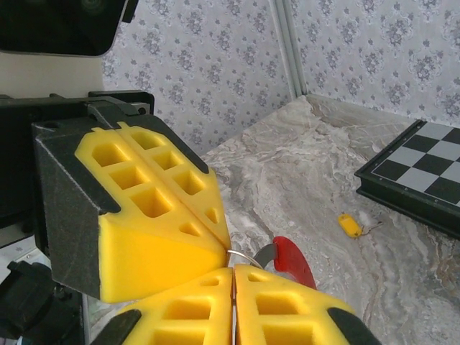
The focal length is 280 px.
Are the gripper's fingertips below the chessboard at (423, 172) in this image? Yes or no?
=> yes
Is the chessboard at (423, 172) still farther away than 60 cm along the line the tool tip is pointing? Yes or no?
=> no
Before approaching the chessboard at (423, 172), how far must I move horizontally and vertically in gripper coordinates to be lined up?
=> right by 28.6 cm, then down by 10.4 cm
